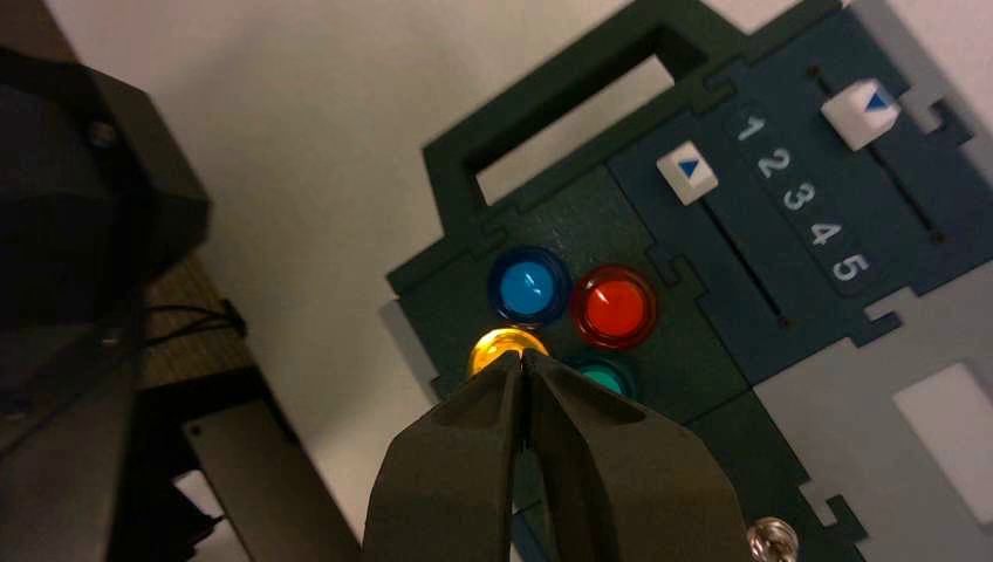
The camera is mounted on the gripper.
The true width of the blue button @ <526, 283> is 0.02 meters.
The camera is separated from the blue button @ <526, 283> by 0.19 meters.
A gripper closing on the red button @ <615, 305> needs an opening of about 0.03 meters.
